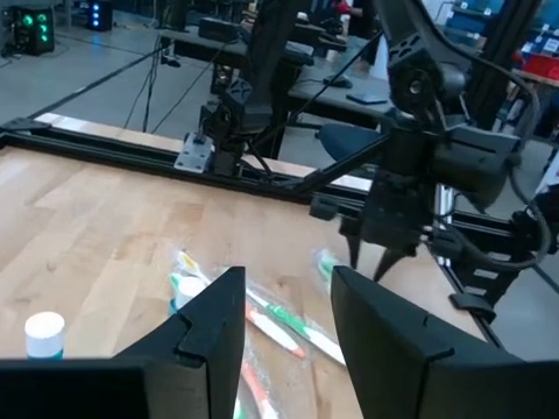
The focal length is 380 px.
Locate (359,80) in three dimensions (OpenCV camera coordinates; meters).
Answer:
(0.313, -0.510, 1.524)

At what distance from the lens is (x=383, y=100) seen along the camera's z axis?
50.69 inches

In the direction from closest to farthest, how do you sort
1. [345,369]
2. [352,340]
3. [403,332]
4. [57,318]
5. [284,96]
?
[403,332], [352,340], [57,318], [345,369], [284,96]

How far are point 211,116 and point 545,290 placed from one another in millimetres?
2512

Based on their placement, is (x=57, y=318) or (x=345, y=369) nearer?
(x=57, y=318)

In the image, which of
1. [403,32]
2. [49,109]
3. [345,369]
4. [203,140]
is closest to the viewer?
[345,369]

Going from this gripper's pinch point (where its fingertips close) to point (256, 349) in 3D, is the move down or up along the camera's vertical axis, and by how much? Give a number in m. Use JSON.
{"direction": "down", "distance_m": 0.119}

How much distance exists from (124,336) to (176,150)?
44.2 cm

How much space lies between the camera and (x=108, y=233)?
1.529 feet

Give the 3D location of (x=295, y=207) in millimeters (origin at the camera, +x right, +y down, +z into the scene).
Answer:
(26, -3, 652)

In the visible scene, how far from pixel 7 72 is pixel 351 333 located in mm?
4321

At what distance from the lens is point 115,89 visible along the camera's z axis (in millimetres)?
3674

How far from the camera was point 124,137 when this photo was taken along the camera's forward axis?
714 mm

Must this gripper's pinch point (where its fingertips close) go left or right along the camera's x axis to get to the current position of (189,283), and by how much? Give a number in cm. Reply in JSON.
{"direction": "left", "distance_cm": 7.6}

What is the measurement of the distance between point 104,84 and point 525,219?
392.3 centimetres

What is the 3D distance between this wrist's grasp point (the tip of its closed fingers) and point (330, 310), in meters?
0.36

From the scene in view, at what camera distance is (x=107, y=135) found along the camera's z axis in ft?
2.29

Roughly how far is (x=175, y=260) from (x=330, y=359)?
0.21m

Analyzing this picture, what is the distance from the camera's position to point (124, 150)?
2.145 feet

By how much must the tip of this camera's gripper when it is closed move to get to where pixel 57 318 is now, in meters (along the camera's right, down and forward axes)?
(-0.149, 0.052, 0.129)

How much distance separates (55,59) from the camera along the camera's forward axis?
157.55 inches

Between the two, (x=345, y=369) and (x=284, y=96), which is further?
(x=284, y=96)

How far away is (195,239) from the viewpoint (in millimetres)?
503

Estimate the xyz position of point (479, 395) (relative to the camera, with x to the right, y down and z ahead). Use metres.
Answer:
(0.025, 0.023, 0.049)

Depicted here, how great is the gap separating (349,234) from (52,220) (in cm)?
36.9

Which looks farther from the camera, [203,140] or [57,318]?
[203,140]

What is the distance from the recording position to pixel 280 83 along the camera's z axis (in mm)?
1156
